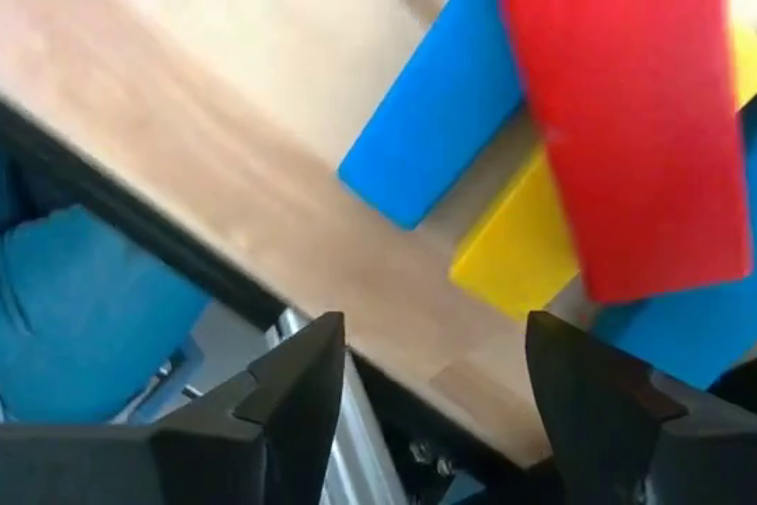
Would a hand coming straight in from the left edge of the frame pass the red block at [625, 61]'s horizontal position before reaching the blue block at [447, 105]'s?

no

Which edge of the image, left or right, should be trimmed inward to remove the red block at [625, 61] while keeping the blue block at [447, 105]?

right

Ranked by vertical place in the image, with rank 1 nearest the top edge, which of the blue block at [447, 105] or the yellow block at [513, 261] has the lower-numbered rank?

the blue block

